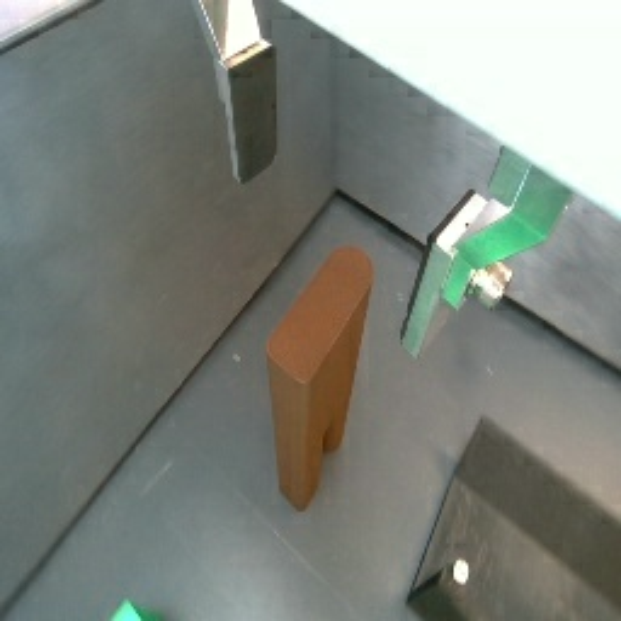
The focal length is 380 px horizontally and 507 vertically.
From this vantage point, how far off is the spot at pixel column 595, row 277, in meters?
0.326
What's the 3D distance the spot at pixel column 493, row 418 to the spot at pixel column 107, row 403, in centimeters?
30.4
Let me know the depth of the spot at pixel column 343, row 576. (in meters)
0.259
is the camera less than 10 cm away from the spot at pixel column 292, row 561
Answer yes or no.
no
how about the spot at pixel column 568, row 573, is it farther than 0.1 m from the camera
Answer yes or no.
yes
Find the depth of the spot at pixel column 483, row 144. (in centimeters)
35.9
